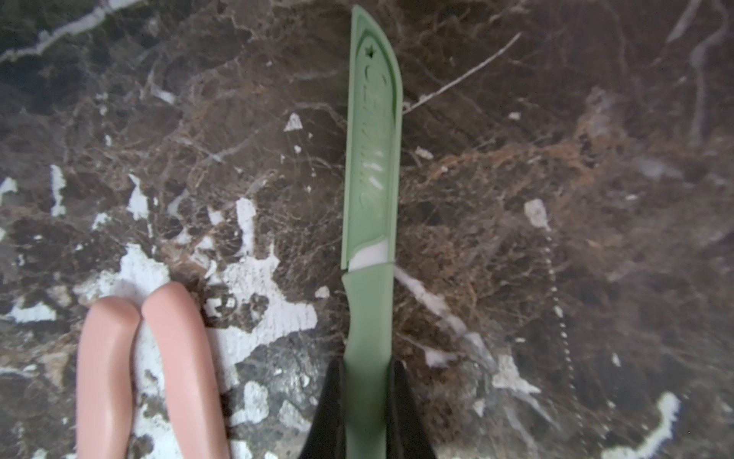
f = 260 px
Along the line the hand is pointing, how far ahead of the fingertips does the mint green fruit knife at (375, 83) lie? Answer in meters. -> 0.041m along the approach axis.
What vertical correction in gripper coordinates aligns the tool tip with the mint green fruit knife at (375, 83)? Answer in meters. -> It's 0.091m up.
